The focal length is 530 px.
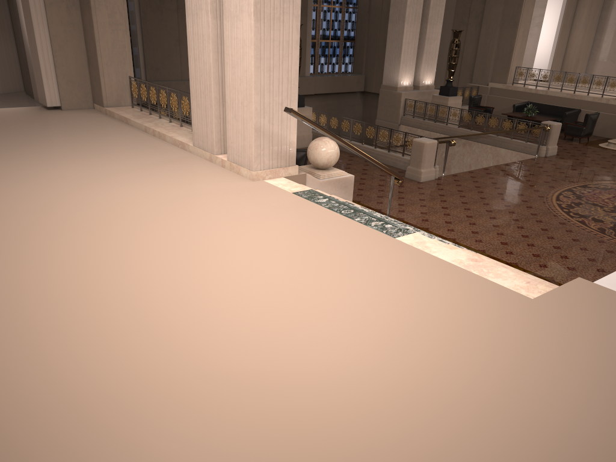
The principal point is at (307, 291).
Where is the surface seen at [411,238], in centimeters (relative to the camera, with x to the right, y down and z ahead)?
(107, -55, 547)

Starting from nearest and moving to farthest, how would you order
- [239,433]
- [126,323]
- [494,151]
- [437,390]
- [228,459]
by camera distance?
1. [228,459]
2. [239,433]
3. [437,390]
4. [126,323]
5. [494,151]

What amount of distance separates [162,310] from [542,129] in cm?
1229

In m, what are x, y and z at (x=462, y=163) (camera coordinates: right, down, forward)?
(4.54, -3.77, 15.53)

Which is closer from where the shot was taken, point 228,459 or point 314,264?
point 228,459

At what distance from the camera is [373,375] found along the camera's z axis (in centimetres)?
333

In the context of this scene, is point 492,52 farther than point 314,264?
Yes

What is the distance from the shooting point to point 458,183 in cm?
1107

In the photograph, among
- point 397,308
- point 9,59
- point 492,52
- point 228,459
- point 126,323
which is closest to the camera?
point 228,459

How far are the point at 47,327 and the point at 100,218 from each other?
2.23 meters

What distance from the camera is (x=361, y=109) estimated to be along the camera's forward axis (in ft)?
83.4

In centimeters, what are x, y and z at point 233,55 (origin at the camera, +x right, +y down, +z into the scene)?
(-94, -300, 671)

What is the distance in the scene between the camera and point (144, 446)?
2.71 m

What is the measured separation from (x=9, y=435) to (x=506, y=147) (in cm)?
1428

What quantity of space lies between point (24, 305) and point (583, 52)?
78.3 feet

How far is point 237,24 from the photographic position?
255 inches

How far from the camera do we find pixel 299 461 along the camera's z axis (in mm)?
2661

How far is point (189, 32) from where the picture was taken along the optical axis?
24.4ft

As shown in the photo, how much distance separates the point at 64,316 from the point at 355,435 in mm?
2304

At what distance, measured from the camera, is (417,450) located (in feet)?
9.07

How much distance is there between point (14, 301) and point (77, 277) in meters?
0.52

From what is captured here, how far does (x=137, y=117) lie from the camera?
1016cm

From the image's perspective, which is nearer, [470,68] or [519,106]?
[519,106]
